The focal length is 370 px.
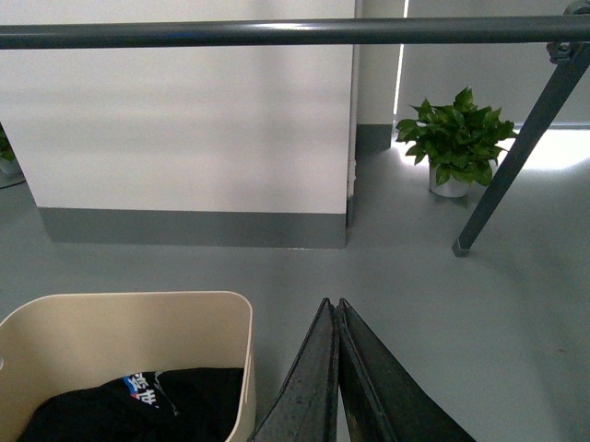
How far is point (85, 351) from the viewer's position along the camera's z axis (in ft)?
2.000

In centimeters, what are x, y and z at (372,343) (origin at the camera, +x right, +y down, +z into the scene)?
(1.7, 2.6, 7.9)

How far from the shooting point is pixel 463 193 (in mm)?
1327

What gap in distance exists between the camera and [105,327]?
0.594 m

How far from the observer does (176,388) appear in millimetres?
601

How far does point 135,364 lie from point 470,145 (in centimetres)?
114.8

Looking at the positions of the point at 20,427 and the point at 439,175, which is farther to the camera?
the point at 439,175

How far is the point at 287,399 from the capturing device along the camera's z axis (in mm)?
65

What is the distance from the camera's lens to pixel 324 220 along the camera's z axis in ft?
3.346

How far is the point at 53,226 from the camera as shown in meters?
1.093

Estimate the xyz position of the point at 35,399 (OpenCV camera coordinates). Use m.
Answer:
(-0.408, 0.273, 0.571)

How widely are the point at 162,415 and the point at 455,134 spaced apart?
1.132m

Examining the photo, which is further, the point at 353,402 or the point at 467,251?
the point at 467,251

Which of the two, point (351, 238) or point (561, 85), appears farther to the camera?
point (351, 238)

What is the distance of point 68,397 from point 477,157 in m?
1.248

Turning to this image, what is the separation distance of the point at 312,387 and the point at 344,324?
0.069 ft

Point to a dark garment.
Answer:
(158,401)

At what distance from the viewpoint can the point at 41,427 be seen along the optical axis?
0.543 meters
